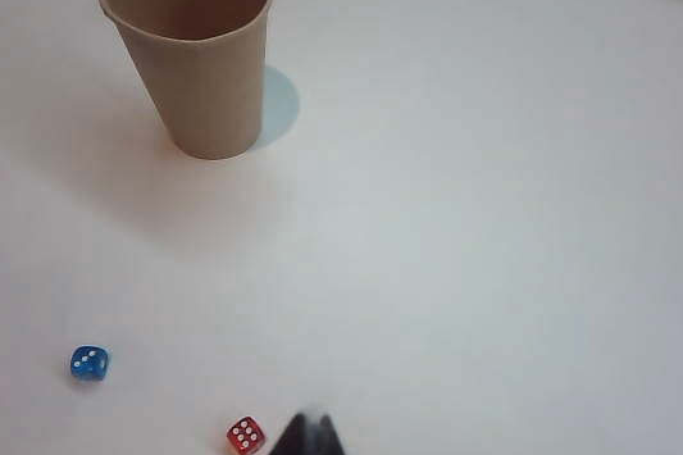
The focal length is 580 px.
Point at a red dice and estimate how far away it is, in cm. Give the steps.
Pixel: (246, 436)
Edges: (234, 422), (257, 452)
Apparent size = √((257 - 234)² + (452 - 422)²) = 38 px
Real size ≈ 1.5 cm
Distance = focal length · real size / apparent size = 580 · 1.5 / 38 = 22.9 cm
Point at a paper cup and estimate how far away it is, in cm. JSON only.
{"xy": [196, 49], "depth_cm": 25.4}
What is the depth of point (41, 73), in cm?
35.4
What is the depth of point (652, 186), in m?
0.34
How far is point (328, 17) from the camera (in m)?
0.41
